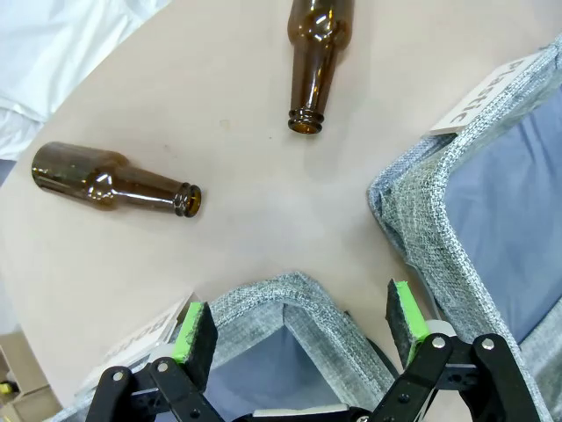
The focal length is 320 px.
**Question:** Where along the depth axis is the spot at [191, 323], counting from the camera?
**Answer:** 11.9 centimeters

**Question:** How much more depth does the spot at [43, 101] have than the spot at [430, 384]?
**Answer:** 22.7 centimeters

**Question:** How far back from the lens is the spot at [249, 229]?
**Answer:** 25.2 centimeters

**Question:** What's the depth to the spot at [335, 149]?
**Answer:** 24.7 centimeters

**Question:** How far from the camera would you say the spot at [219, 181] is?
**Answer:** 25.9 centimeters

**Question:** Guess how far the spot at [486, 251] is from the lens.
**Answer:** 21.6 centimeters

